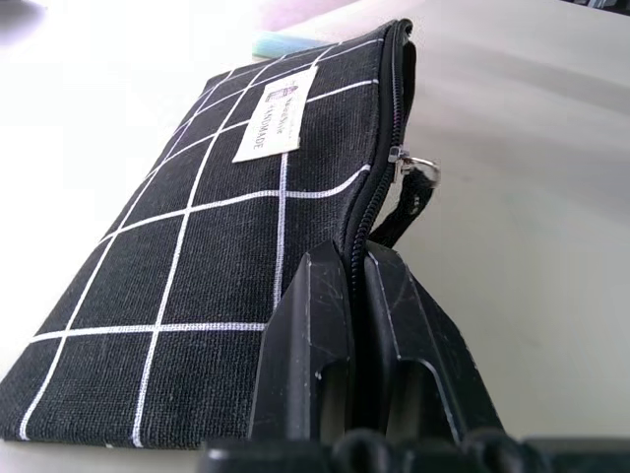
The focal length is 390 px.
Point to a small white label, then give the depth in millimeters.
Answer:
(264, 127), 152 millimeters

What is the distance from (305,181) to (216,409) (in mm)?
69

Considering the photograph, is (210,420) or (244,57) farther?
(244,57)

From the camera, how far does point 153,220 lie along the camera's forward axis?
144 mm

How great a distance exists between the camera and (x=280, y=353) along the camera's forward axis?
0.063 m

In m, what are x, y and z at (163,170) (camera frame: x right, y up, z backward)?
(-0.068, 0.030, -0.176)

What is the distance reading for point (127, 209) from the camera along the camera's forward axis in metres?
0.164

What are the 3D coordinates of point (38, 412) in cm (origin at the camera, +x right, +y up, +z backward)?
(-7.9, -5.0, -11.0)

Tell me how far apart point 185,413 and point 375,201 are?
70 mm

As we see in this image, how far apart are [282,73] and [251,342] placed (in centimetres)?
13.8

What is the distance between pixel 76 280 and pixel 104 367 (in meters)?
0.045

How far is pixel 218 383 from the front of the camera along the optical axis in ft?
0.308

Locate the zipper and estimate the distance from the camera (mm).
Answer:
(380, 188), 103 mm

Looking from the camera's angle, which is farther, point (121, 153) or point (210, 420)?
point (121, 153)

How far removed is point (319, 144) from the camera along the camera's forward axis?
12.9 centimetres

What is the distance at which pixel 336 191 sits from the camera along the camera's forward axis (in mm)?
113

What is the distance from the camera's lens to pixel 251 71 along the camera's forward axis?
0.703 ft

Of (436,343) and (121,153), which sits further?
(121,153)

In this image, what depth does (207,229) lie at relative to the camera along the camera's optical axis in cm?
12.5
